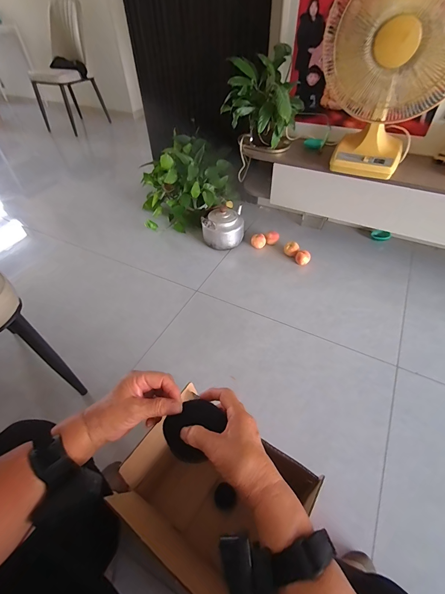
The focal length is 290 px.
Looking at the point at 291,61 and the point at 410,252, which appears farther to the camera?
the point at 410,252

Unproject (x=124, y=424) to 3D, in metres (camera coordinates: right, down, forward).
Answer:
(-0.122, 0.161, 0.362)

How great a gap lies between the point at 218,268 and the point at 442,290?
954mm

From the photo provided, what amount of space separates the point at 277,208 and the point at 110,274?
978mm

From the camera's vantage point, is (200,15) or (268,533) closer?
(268,533)

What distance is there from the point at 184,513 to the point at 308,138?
1.413 m

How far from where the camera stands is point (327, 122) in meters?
1.243

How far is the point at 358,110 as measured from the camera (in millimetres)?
1167

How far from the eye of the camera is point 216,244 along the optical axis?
136.1 cm

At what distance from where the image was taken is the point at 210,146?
1.539 m

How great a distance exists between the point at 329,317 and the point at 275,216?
707mm

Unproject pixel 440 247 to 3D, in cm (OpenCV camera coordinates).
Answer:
(98.6, -22.5, 130.1)

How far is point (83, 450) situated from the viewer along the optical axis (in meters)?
0.354

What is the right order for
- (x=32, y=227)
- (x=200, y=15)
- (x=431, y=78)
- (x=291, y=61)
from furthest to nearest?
(x=32, y=227)
(x=200, y=15)
(x=291, y=61)
(x=431, y=78)

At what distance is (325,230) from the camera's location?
4.884ft

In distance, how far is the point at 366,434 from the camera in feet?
2.639

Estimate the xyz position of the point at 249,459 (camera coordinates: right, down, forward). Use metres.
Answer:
(0.028, 0.173, 0.308)

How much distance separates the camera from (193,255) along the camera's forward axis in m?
1.365

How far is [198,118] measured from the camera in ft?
4.934

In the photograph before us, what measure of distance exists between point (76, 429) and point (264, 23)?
1588 mm

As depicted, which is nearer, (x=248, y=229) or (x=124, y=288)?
(x=124, y=288)

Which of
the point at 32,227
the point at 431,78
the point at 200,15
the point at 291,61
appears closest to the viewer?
the point at 431,78

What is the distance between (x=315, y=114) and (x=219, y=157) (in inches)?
19.59
